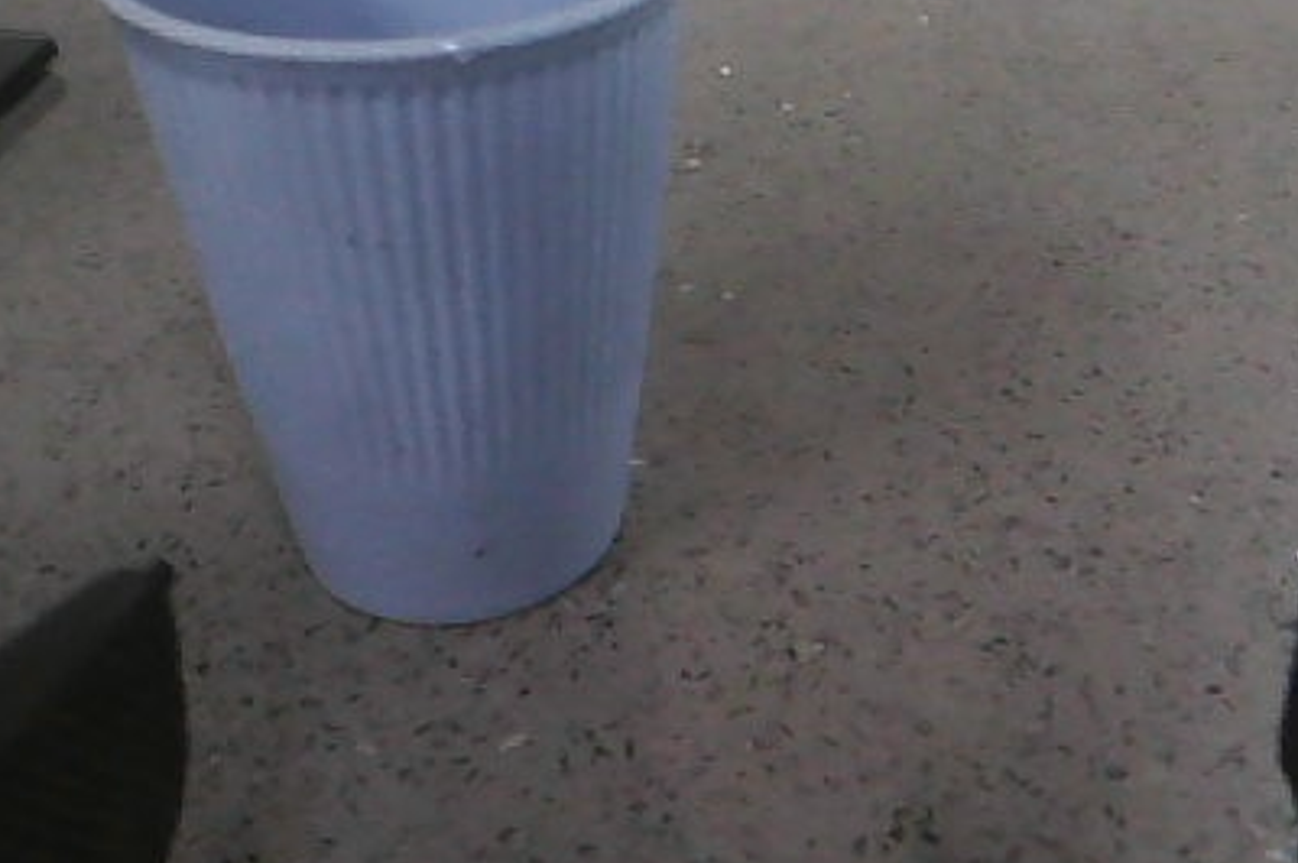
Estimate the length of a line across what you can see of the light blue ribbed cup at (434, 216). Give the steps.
Physical span: about 6.9 cm
Opposite edges: (211, 298), (665, 132)
Span in the image = sqrt((665 - 211)^2 + (298 - 132)^2) = 483 px
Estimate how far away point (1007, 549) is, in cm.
27.7
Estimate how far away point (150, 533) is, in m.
0.279
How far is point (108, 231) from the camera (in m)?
0.370
